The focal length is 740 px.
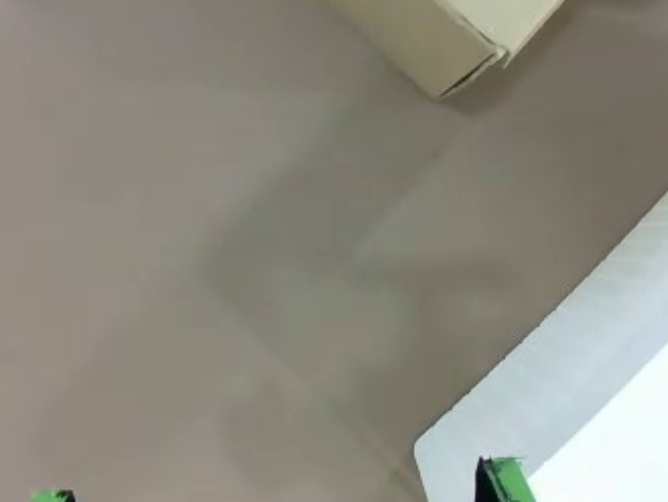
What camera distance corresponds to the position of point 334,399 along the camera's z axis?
0.375 m

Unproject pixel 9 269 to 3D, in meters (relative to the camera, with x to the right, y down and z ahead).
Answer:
(-0.185, 0.010, 0.394)

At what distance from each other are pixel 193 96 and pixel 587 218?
0.207m

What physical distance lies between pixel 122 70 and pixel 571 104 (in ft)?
0.757

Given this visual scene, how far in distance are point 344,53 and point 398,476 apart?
21.7 cm

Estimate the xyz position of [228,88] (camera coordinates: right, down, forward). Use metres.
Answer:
(-0.053, -0.083, 0.367)

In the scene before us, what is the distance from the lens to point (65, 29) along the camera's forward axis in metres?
0.376

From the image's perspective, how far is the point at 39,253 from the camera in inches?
15.38

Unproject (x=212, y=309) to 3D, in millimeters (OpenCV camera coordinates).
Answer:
(-63, 31, 380)

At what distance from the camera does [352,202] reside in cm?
36.4

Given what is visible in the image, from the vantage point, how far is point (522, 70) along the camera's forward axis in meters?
0.347

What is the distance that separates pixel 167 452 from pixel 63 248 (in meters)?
0.126

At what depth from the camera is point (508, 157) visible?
0.352 meters

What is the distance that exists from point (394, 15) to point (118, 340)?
22.4 cm

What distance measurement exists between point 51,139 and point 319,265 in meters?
0.163

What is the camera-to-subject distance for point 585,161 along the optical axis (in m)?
0.346

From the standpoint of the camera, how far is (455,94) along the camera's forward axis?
0.352 m

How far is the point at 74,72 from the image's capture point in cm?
37.8
